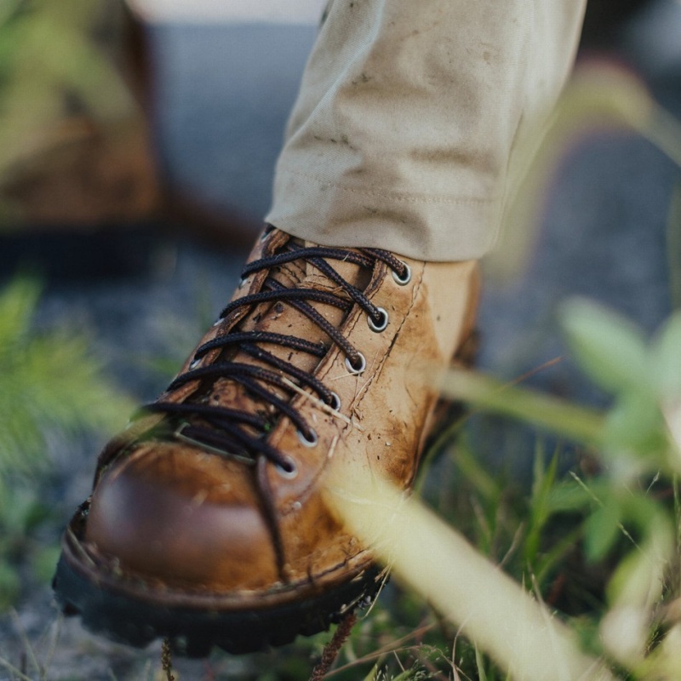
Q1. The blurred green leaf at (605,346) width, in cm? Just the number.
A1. 2.6

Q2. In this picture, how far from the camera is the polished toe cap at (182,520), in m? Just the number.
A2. 0.380

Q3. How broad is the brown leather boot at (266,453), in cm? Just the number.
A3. 10.4

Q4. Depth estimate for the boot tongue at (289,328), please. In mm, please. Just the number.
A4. 433

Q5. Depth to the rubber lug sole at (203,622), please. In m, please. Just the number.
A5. 0.378

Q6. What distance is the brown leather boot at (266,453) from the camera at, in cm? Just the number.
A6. 39.4

